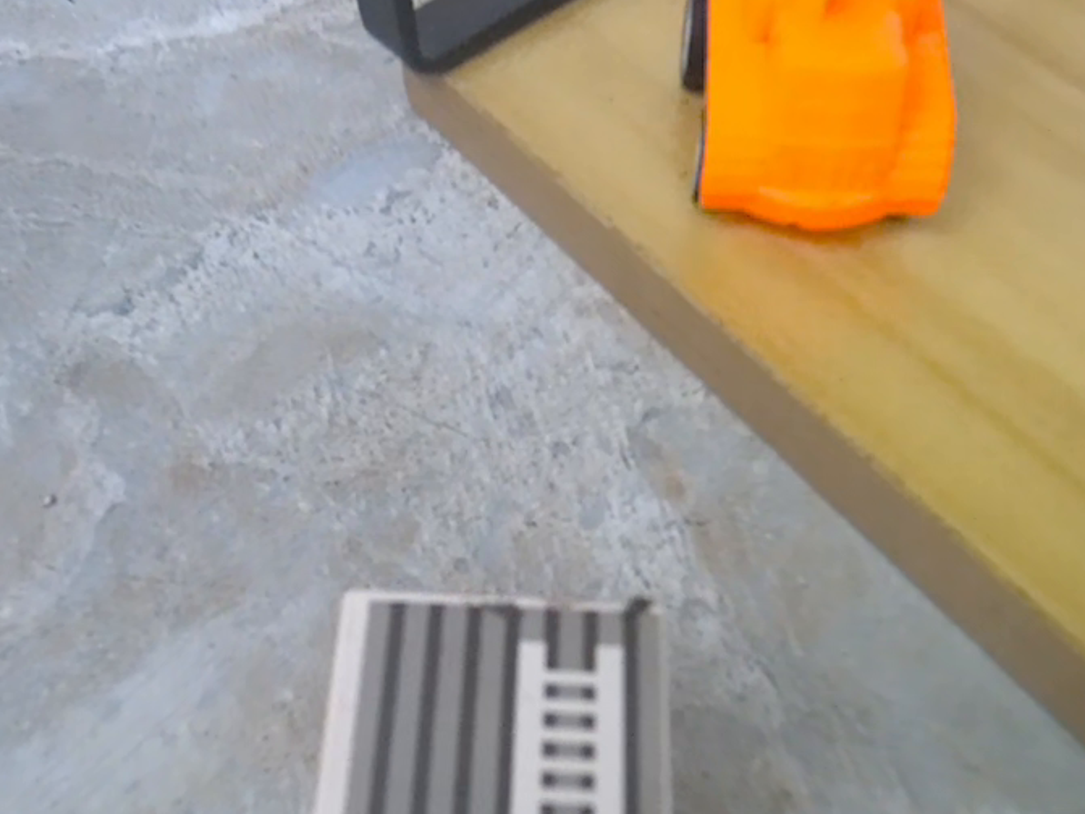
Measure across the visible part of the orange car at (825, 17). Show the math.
Physical size ≈ 3.1 cm
Edges: (689, 22), (943, 13)
Size in the image = √((943 - 689)² + (22 - 13)²) = 254 px
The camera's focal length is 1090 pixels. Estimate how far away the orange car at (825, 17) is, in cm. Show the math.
Distance from the camera = focal length · physical size / size in the image = 1090 · 3.1 / 254 = 13.3 cm
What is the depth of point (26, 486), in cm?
14.1
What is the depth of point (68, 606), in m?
0.132
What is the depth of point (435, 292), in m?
0.154
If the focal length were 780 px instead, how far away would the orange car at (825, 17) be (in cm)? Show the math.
Distance from the camera = focal length · physical size / size in the image = 780 · 3.1 / 254 = 9.5 cm
